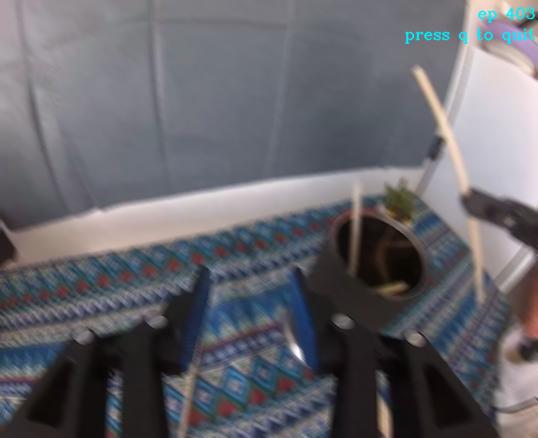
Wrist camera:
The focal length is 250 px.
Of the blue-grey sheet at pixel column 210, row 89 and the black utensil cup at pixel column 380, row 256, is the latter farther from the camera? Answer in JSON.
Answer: {"result": false}
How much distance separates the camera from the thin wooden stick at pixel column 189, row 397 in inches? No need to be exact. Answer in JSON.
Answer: {"result_in": 8}
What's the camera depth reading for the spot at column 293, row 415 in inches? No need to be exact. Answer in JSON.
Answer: {"result_in": 8}
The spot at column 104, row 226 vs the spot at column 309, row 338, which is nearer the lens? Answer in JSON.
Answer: {"result": "spot at column 309, row 338"}
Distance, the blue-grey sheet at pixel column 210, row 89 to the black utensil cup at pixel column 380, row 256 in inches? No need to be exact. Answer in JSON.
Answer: {"result_in": 13}
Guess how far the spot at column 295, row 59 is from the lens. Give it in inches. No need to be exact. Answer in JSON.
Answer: {"result_in": 14}
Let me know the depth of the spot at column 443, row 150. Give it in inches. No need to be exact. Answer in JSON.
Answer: {"result_in": 28}
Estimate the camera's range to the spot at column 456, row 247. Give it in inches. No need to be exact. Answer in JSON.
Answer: {"result_in": 18}
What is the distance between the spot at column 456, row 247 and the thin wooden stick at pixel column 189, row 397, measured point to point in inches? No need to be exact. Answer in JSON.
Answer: {"result_in": 24}
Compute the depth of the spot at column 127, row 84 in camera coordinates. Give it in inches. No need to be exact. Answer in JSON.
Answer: {"result_in": 11}
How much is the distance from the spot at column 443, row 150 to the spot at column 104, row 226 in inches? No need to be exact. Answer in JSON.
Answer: {"result_in": 40}
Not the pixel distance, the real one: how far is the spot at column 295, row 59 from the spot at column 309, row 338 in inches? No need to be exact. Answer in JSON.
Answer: {"result_in": 16}
